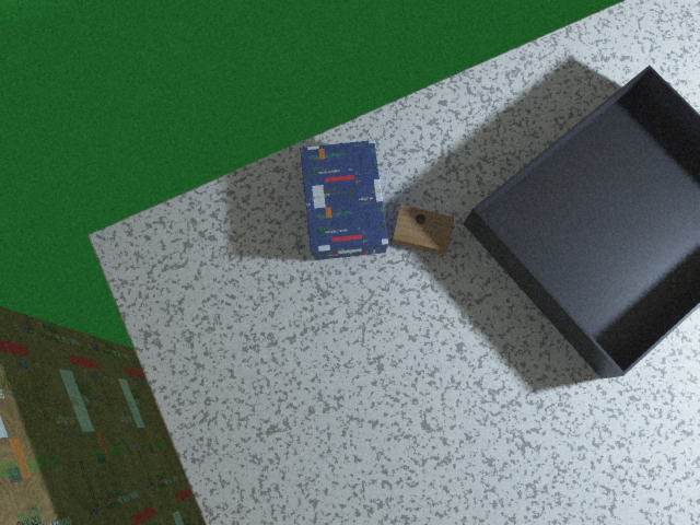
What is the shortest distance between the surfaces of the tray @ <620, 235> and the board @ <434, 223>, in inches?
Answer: 0.5
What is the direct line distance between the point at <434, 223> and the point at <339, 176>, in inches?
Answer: 4.7
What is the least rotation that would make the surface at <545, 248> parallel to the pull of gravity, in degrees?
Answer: 90
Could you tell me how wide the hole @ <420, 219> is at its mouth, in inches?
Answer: 0.5
